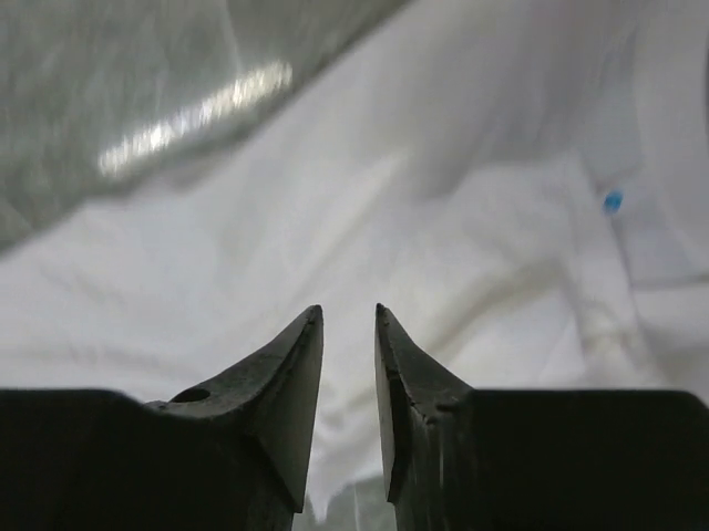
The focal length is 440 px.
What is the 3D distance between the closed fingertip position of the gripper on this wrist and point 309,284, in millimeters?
86

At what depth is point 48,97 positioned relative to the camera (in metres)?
0.19

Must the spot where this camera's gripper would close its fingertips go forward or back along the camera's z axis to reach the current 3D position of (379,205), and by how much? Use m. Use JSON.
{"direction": "forward", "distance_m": 0.060}

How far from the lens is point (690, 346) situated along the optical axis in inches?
9.62

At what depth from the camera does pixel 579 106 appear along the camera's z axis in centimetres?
18.7

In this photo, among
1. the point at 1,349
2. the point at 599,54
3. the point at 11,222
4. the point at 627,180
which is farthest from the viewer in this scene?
the point at 1,349

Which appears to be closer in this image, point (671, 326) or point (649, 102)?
point (649, 102)

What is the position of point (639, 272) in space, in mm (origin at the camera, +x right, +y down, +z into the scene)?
(143, 5, 223)

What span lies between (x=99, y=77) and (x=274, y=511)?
0.19 meters

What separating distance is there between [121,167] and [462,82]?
16.2 centimetres

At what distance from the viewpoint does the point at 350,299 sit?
23.4cm

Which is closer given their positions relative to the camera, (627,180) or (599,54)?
(599,54)

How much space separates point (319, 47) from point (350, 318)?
13.4cm

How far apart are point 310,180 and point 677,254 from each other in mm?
187

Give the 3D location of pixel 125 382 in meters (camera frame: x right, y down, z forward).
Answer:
(-0.150, 0.075, 0.272)

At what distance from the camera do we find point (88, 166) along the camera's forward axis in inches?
8.16

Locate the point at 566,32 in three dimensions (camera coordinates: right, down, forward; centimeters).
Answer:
(8.2, -9.3, 17.4)

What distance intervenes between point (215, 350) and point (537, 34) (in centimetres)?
23.0

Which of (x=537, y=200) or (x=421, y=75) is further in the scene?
(x=537, y=200)

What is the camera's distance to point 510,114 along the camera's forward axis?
18.9 centimetres

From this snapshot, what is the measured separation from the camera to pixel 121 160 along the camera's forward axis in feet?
0.67

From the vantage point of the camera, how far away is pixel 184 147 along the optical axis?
7.93 inches

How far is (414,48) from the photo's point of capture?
17.8 cm

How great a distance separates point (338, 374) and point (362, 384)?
1.6 cm

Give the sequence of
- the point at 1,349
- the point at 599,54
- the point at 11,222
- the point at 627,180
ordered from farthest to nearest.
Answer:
1. the point at 1,349
2. the point at 11,222
3. the point at 627,180
4. the point at 599,54

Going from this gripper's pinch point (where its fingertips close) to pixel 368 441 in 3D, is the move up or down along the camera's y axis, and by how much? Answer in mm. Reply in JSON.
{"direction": "down", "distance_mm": 101}

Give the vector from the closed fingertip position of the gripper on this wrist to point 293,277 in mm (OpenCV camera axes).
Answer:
(-32, -11, 82)
